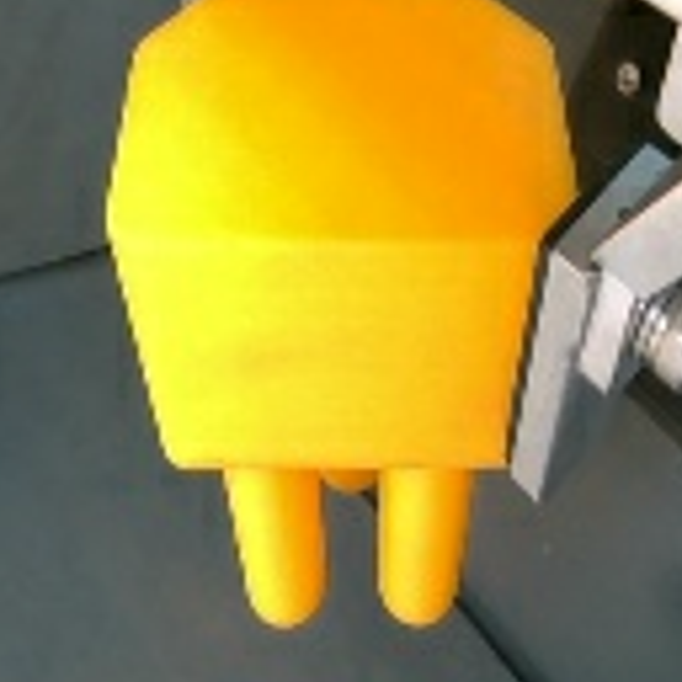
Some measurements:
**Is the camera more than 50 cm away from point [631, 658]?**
No.

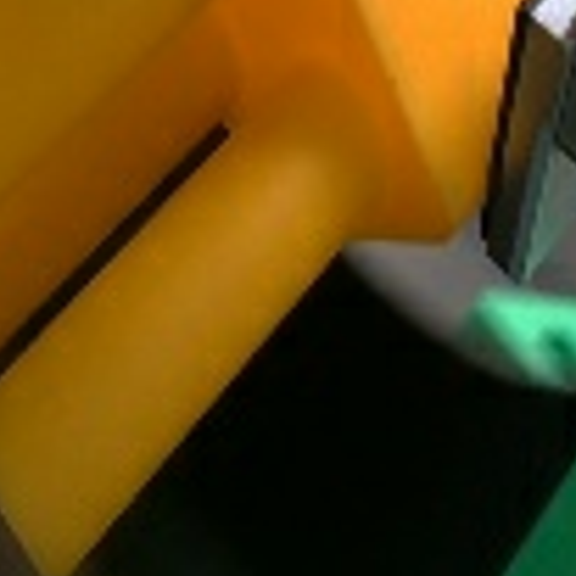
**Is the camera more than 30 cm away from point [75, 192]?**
No.

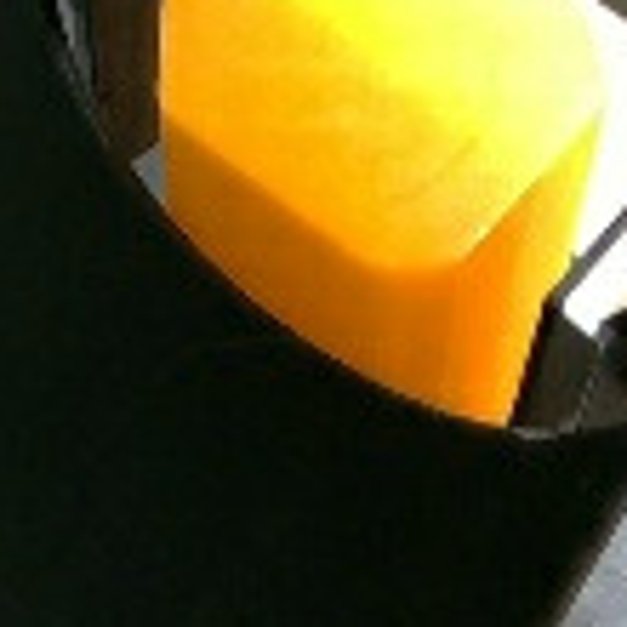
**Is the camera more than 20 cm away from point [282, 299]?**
No.

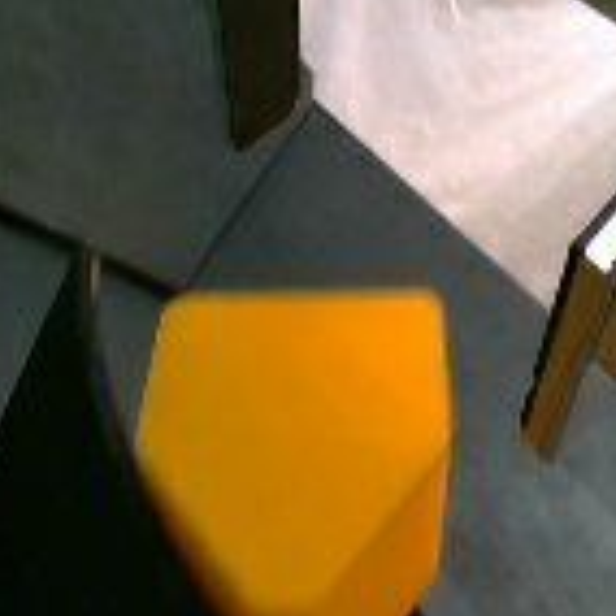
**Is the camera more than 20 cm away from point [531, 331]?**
Yes.

